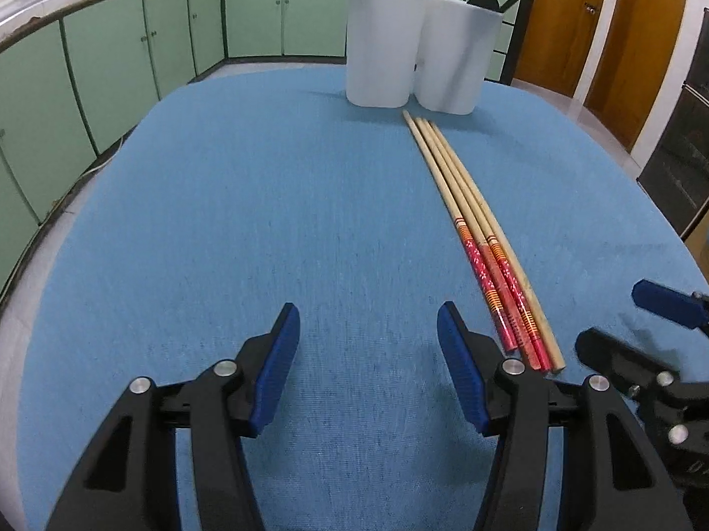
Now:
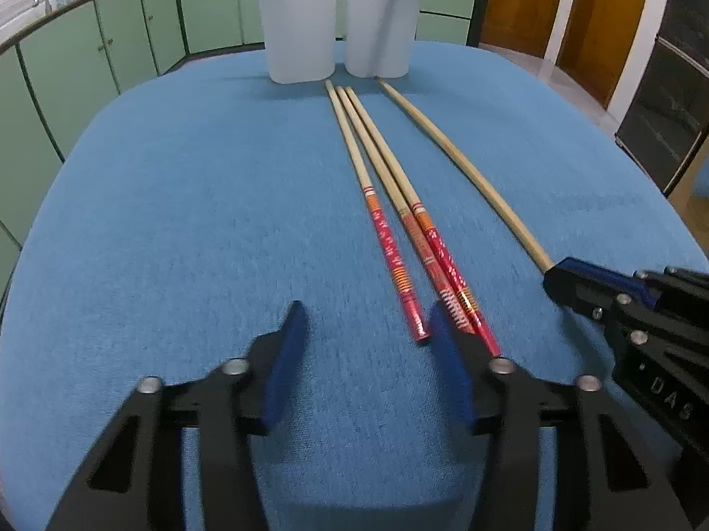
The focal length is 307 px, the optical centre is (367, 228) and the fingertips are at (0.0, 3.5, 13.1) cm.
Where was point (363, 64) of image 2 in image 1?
[436, 99]
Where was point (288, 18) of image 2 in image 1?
[377, 45]
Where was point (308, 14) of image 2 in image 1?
[394, 44]
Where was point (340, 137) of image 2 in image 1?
[422, 168]
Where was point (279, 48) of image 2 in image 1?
[361, 71]
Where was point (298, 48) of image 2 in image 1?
[380, 75]
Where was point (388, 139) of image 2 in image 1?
[471, 176]
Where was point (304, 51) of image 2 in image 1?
[385, 78]
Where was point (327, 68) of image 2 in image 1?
[403, 97]
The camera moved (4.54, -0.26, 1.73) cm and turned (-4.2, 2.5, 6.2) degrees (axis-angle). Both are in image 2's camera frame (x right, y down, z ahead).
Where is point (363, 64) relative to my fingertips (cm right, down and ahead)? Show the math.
In image 1: (436, 99)
Lens distortion: too large to triangulate
Estimated depth ~ 26.4 cm
Right of the camera ~ -0.4 cm
Down from the camera ~ -15.7 cm
From the fingertips = (right, down, depth) - fingertips = (-0.4, -15.7, 26.4) - (0.0, 3.5, 13.1) = (-0.4, -19.2, 13.3) cm
Between the fingers? no
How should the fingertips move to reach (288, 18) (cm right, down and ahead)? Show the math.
In image 1: (377, 45)
Lens distortion: too large to triangulate
Estimated depth ~ 20.8 cm
Right of the camera ~ -6.7 cm
Down from the camera ~ -17.7 cm
From the fingertips = (right, down, depth) - fingertips = (-6.7, -17.7, 20.8) - (0.0, 3.5, 13.1) = (-6.7, -21.2, 7.7) cm
Between the fingers? no
